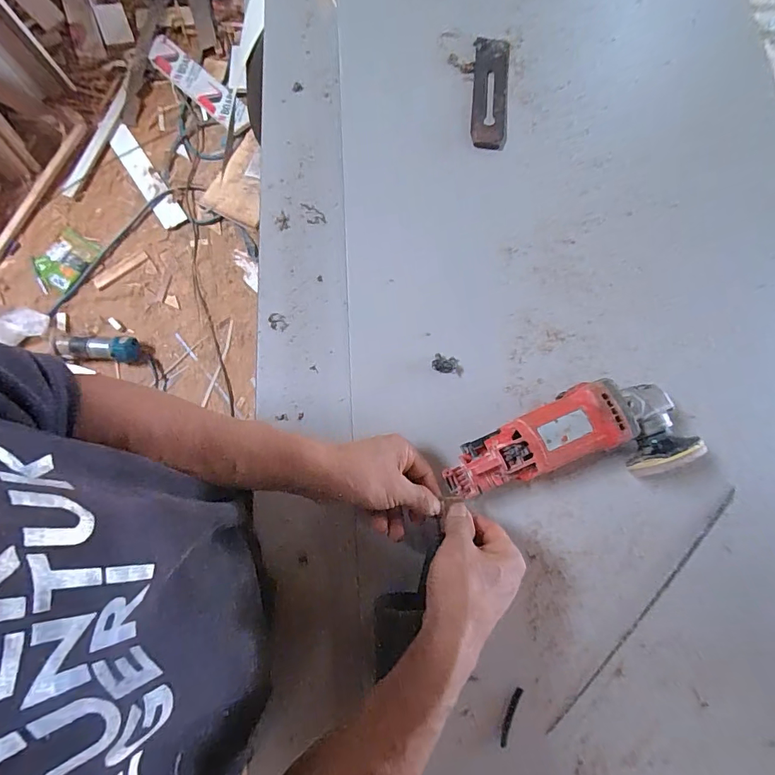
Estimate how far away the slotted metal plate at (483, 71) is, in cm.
57.1
